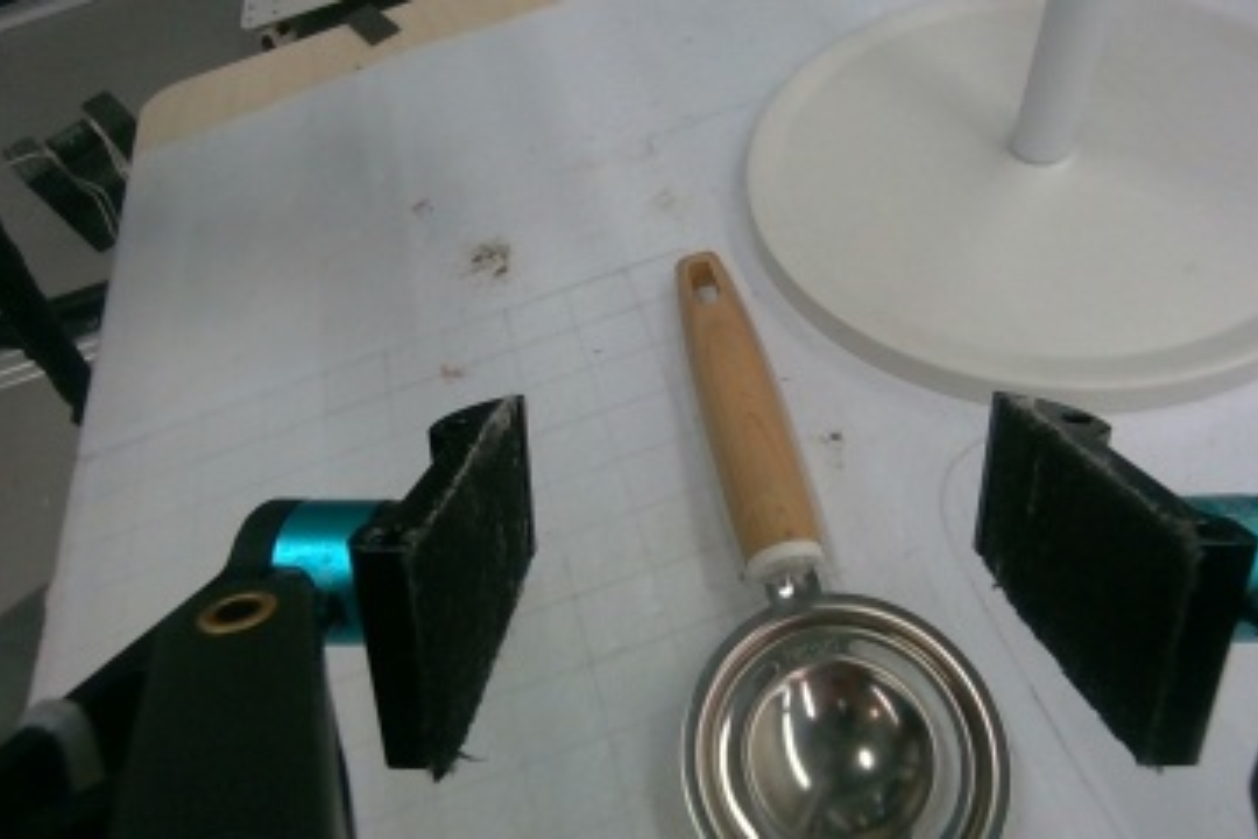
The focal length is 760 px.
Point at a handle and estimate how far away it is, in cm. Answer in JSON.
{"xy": [774, 515], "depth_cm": 20.0}
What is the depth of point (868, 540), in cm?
21.3
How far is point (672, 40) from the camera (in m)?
0.365
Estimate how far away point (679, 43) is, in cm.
36.3
